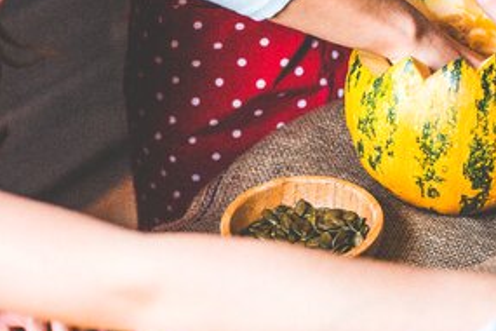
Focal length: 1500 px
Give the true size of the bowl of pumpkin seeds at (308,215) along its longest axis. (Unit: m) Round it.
0.14 m
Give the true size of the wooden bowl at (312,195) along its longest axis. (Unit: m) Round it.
0.13 m
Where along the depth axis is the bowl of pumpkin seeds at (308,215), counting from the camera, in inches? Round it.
54 in
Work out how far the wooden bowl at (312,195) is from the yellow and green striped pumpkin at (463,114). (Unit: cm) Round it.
17 cm
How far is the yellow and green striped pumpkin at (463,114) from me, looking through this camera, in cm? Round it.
131 cm
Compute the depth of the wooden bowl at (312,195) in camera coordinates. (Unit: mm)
1388 mm
